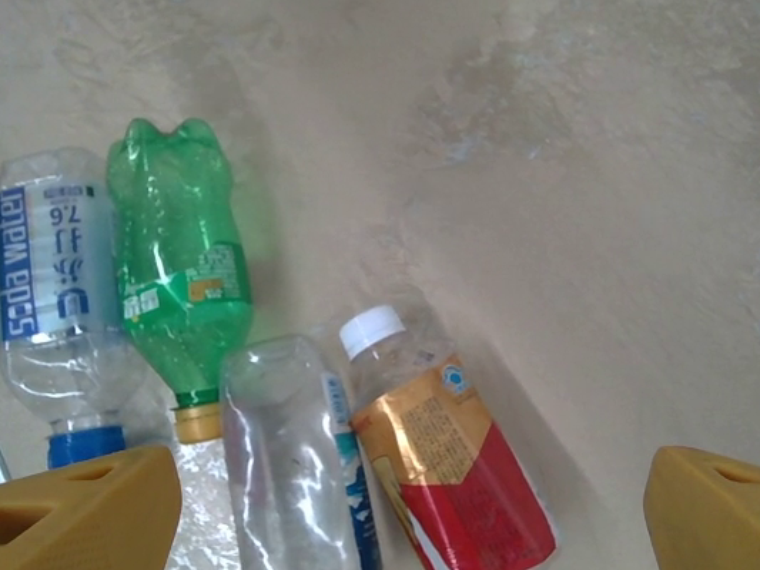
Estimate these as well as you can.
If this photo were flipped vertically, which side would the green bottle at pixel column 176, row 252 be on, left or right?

Left

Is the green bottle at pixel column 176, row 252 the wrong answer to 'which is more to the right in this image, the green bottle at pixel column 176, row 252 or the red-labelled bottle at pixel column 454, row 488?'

Yes

